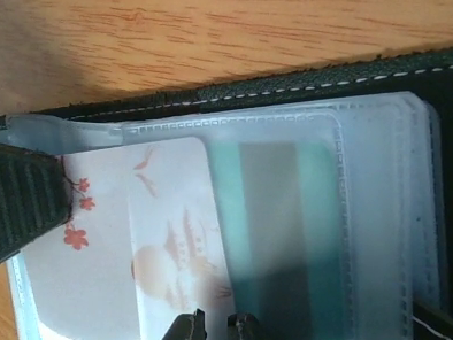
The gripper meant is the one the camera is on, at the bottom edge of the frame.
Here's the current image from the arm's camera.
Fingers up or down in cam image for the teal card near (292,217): up
